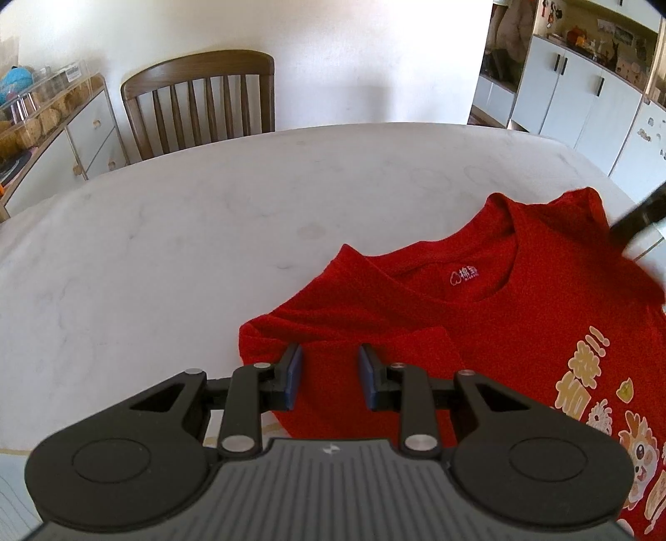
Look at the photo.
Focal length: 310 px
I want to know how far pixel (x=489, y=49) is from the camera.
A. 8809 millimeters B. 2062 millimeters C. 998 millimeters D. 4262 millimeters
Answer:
B. 2062 millimeters
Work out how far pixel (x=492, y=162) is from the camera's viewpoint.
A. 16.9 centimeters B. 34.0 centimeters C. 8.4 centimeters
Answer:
B. 34.0 centimeters
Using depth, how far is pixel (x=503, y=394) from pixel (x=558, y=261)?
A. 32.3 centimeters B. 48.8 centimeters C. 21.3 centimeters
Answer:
C. 21.3 centimeters
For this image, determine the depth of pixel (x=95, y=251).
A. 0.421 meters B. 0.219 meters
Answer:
B. 0.219 meters
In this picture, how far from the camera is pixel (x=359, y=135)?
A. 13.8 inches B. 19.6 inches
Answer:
A. 13.8 inches
